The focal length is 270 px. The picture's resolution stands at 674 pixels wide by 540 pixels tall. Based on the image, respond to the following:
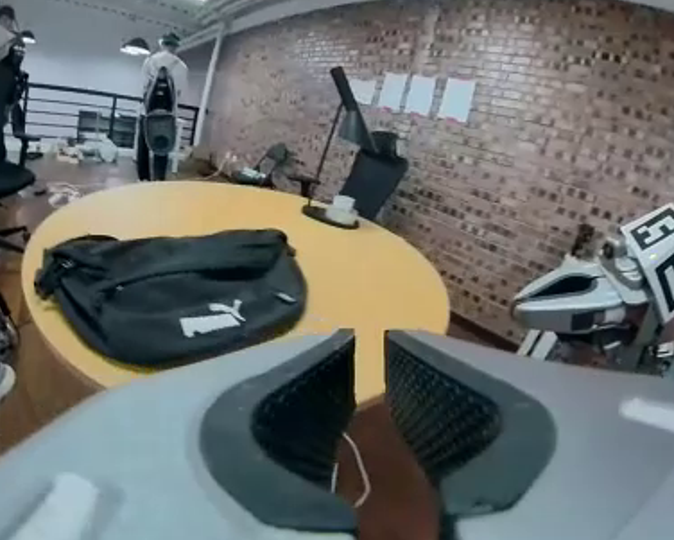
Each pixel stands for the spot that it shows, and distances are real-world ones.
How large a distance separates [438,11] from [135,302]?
2.389 m

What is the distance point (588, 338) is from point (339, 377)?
11.35 inches

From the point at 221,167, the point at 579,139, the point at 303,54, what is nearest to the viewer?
the point at 579,139

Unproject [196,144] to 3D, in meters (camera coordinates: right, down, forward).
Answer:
(-2.517, -2.064, 4.155)

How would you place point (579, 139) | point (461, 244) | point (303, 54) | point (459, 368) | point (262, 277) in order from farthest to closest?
1. point (303, 54)
2. point (461, 244)
3. point (579, 139)
4. point (262, 277)
5. point (459, 368)

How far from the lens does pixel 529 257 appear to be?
1426mm

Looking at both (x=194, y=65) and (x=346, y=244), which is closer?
(x=346, y=244)

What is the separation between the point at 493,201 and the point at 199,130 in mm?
4707

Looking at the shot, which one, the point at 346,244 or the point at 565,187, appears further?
the point at 565,187

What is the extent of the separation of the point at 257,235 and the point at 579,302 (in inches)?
18.76

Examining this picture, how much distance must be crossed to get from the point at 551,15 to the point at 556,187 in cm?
112.1

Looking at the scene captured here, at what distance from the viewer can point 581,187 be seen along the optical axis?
3.696 ft

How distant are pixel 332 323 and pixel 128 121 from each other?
4774mm

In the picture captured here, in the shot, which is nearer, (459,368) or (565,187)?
(459,368)

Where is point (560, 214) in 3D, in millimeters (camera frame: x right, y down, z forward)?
(1278, -256, 1247)

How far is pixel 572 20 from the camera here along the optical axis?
0.808 metres

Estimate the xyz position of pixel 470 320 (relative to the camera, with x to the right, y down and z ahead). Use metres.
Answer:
(0.899, 0.375, 1.771)

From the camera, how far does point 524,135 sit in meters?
1.259

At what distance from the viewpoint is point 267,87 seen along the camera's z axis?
278.6 cm

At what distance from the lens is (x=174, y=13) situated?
3170 mm

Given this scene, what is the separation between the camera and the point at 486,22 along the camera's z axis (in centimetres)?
115.4

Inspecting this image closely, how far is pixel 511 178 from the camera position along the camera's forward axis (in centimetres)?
138.1

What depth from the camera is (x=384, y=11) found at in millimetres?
1608
